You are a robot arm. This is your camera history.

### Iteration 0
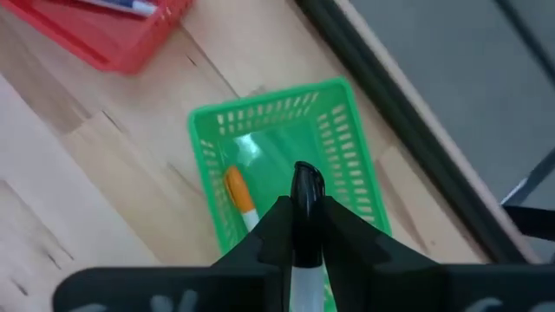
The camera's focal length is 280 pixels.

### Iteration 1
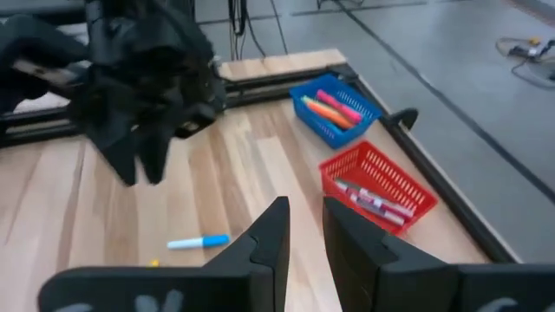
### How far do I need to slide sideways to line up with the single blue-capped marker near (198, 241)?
Lining my fingers up with the single blue-capped marker near (198, 241) takes a sideways move of 5.0 in left.

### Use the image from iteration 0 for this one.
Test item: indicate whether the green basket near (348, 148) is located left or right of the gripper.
Relative to the end effector, the green basket near (348, 148) falls on the right.

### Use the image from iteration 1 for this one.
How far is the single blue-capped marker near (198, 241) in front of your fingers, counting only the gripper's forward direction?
Projected onto the approach axis, the distance from the fingertips to the single blue-capped marker near (198, 241) comes to 9.4 in.

